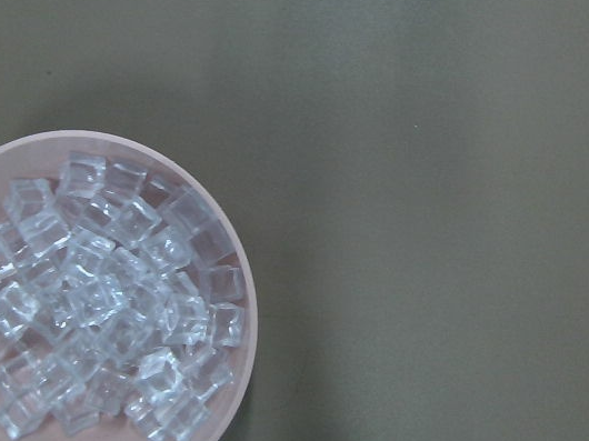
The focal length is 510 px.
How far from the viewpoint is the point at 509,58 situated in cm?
34.7

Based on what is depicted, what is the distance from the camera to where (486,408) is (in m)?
0.356

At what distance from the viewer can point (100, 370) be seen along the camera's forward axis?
1.029 feet

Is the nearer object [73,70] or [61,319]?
[61,319]

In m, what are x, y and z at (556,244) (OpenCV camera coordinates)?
(0.173, 0.016, 0.349)

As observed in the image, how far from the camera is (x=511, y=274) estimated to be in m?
0.352

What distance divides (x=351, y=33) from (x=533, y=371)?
0.259 meters

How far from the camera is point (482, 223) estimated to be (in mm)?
352

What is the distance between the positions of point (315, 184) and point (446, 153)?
0.298ft

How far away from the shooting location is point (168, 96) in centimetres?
36.1

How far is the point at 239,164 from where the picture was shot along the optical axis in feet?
1.180

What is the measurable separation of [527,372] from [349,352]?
0.388ft

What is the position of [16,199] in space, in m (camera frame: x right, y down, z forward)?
(-0.171, -0.013, 0.309)

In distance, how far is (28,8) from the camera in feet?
1.196

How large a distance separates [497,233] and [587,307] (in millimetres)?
75

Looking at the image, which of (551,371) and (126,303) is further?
(551,371)

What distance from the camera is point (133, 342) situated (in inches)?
12.15

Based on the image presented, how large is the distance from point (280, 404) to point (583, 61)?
0.309 m

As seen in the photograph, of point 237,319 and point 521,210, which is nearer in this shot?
point 237,319

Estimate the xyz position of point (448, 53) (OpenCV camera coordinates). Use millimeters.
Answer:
(104, -113, 349)

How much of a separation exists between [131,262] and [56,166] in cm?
7.4
